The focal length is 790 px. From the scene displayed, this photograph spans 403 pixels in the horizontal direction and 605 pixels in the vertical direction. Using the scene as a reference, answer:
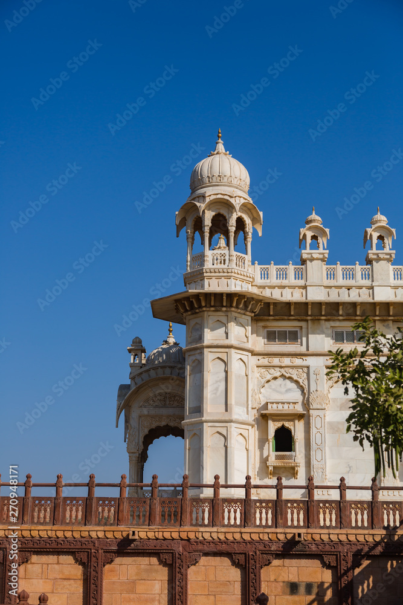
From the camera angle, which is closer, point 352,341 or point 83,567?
point 83,567

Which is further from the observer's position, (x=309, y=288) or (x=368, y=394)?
(x=309, y=288)

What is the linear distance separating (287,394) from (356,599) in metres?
7.35

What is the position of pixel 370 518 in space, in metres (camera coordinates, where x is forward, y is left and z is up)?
(19.36, -4.13, -5.28)

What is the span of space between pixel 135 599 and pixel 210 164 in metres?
13.6

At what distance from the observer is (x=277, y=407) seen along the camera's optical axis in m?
24.6

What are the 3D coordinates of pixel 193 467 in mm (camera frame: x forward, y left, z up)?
(23609, 253, -4938)

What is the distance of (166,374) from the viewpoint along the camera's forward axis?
2809 centimetres

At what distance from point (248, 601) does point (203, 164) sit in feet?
44.7

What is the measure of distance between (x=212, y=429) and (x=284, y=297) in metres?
4.84

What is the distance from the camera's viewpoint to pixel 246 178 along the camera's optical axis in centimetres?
2616

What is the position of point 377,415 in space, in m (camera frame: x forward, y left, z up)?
(17.06, -3.81, -2.43)

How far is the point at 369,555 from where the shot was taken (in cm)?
1906

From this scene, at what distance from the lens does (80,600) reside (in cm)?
1914

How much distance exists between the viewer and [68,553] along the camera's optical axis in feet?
63.7

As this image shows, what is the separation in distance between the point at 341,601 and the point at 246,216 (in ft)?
40.0

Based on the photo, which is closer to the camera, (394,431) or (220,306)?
(394,431)

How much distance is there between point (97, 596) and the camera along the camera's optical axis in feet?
62.5

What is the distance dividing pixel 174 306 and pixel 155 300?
0.78 m

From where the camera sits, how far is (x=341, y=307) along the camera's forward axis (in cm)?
2516

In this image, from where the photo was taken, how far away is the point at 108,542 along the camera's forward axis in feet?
63.4
